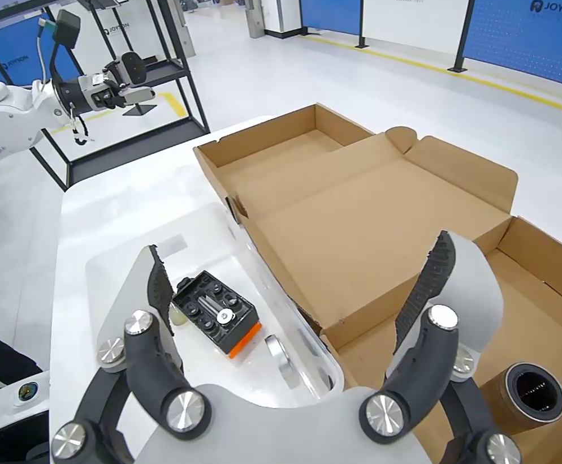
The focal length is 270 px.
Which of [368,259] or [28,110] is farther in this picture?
[28,110]

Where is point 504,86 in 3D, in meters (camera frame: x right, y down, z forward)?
(1.957, -1.280, 2.191)

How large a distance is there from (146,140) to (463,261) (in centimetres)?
171.4

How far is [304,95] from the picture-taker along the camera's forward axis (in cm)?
265.8

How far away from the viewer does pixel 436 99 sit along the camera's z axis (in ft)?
7.436

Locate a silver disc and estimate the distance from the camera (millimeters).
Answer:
[281, 361], 287 millimeters

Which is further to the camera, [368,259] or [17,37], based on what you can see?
[17,37]

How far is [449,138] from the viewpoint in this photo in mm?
1820

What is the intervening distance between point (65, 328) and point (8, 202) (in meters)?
2.475

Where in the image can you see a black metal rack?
[119, 22]

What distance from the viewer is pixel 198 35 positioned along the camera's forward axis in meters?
4.568

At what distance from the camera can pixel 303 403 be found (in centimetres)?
28.8

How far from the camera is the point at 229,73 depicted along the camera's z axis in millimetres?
3426

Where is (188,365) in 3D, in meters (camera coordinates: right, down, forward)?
(-0.120, 0.173, 0.341)

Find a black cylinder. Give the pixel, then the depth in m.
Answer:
(532,390), 0.217 m

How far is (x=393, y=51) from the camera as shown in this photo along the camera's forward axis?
9.926 feet

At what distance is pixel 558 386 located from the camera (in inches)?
8.10

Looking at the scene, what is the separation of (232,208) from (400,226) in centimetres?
24.4

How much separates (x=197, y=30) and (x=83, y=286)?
18.424 ft

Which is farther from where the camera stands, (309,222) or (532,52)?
(532,52)
